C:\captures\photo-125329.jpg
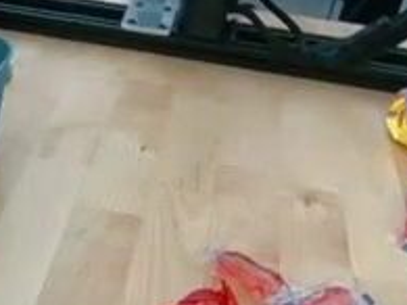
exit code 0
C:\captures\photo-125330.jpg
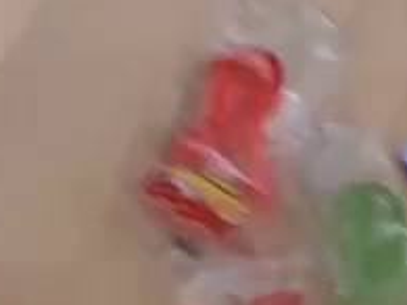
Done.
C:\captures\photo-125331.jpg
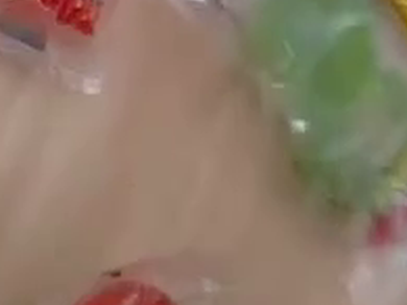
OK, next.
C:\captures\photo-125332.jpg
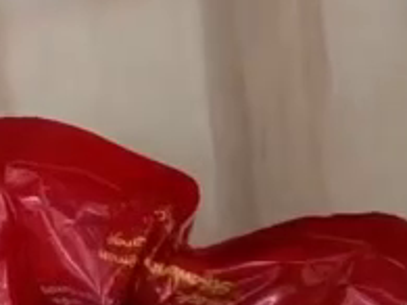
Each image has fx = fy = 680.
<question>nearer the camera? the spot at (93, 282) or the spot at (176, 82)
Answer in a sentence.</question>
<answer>Between the spot at (93, 282) and the spot at (176, 82), the lens is nearest to the spot at (93, 282).</answer>
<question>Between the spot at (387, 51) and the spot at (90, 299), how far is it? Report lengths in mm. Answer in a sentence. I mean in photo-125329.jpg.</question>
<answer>The distance of the spot at (90, 299) from the spot at (387, 51) is about 461 millimetres.</answer>
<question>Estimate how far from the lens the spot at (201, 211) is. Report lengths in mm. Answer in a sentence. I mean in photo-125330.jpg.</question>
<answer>In camera coordinates, the spot at (201, 211) has a depth of 165 millimetres.</answer>
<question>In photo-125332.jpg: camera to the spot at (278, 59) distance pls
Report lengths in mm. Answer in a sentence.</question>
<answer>The camera's distance to the spot at (278, 59) comes out to 136 millimetres.</answer>
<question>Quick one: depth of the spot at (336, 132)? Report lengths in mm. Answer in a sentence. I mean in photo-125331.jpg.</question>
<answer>The distance between the lens and the spot at (336, 132) is 128 millimetres.</answer>
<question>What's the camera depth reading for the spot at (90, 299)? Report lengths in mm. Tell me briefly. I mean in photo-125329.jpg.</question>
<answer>The spot at (90, 299) is at a depth of 392 millimetres.</answer>
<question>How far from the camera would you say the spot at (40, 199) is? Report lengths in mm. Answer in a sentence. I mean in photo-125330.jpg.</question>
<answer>Measured from the camera, the spot at (40, 199) is 157 millimetres away.</answer>
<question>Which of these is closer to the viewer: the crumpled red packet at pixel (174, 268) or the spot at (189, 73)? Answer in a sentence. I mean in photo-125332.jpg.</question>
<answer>Comparing how far the crumpled red packet at pixel (174, 268) and the spot at (189, 73) are from the camera, the nearer is the crumpled red packet at pixel (174, 268).</answer>
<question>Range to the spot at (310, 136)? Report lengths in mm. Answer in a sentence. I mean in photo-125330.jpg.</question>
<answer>The range from the camera to the spot at (310, 136) is 182 millimetres.</answer>
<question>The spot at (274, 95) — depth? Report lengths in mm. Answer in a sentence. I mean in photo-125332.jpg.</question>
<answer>The image puts the spot at (274, 95) at a depth of 136 millimetres.</answer>
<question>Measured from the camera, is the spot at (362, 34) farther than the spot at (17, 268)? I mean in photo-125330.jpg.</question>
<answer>Yes</answer>
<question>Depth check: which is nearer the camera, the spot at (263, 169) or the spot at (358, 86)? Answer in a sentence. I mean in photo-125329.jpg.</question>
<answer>Weighing the spot at (263, 169) against the spot at (358, 86) for camera distance, the nearer is the spot at (263, 169).</answer>
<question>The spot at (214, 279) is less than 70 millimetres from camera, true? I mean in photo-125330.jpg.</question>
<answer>No</answer>
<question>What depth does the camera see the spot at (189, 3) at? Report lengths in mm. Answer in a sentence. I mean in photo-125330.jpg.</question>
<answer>The image puts the spot at (189, 3) at a depth of 183 millimetres.</answer>
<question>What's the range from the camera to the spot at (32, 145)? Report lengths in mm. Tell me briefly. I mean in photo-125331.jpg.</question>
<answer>The depth of the spot at (32, 145) is 115 millimetres.</answer>
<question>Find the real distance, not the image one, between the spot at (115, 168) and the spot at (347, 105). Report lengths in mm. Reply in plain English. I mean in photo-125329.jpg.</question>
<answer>Straight-line distance, the spot at (115, 168) to the spot at (347, 105): 256 millimetres.</answer>
